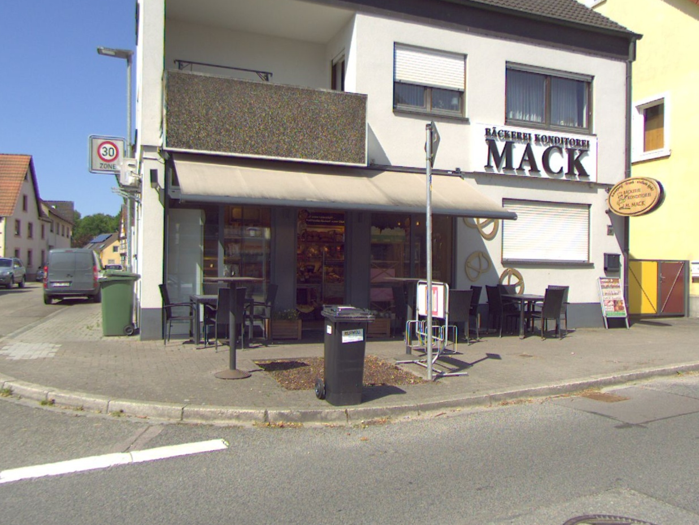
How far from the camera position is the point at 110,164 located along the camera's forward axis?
1020cm

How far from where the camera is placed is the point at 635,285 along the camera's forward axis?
601 inches

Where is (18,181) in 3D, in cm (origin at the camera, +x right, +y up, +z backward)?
(-2728, 638, -4450)

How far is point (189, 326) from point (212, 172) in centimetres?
259

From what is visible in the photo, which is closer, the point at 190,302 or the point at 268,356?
the point at 268,356

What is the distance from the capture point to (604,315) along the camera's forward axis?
13.1 metres

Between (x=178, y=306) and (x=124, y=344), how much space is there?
4.82 ft

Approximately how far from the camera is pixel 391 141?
10874mm

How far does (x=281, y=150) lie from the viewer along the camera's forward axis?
946 centimetres

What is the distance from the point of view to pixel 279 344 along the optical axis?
8.79 metres

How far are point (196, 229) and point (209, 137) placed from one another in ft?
5.66

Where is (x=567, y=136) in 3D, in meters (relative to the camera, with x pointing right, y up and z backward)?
(4.78, 2.66, -12.53)

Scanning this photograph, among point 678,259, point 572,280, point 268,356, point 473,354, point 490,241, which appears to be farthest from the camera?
point 678,259

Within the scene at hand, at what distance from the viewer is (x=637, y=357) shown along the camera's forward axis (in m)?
8.63

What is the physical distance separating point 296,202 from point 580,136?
24.9 ft

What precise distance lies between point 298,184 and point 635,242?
1283 centimetres

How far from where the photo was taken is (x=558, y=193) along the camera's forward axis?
41.2ft

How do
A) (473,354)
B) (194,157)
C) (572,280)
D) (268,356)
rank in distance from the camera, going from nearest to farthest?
(268,356)
(473,354)
(194,157)
(572,280)

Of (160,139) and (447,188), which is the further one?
(447,188)

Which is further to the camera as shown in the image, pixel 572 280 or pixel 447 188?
pixel 572 280

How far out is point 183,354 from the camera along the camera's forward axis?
300 inches

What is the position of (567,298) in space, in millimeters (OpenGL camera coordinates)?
(4844, -769, -12680)

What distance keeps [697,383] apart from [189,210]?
8058 mm
